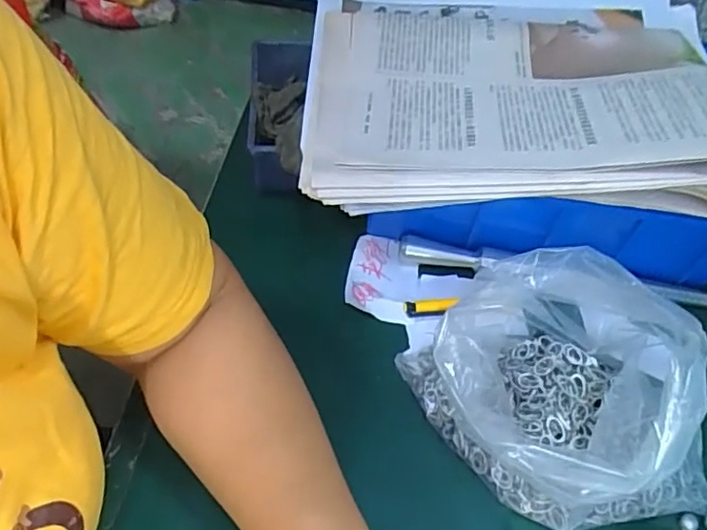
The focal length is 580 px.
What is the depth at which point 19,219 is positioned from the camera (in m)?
0.195

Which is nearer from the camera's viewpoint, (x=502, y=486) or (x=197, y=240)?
(x=197, y=240)

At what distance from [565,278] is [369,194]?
136mm

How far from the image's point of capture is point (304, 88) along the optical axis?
471mm

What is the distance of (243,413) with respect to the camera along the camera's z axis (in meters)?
0.283

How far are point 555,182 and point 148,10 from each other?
211.0 centimetres

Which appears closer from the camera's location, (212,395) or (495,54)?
(212,395)

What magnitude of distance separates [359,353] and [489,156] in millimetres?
154

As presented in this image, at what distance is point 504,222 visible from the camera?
0.442 meters

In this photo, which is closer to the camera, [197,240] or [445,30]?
[197,240]

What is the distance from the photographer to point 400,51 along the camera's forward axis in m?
0.454

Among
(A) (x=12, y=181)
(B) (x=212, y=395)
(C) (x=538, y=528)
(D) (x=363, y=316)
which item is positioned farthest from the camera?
(D) (x=363, y=316)

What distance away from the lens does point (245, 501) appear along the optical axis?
28.1 centimetres

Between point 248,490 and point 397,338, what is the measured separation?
16.7cm

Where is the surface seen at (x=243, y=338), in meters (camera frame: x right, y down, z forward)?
(-0.060, 0.040, 0.314)

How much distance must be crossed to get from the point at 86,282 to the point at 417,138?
240 mm

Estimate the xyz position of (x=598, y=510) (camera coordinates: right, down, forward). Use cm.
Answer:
(14.4, 14.4, 33.9)

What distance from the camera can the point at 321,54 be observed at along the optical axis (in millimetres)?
471

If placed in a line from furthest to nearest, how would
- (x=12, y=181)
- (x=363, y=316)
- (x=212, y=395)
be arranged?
(x=363, y=316) > (x=212, y=395) > (x=12, y=181)

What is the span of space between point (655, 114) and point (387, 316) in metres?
0.222

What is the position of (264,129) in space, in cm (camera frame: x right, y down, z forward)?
(-7.2, -11.0, 47.2)

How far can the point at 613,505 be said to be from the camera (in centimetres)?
34.0

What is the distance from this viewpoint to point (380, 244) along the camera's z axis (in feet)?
1.513
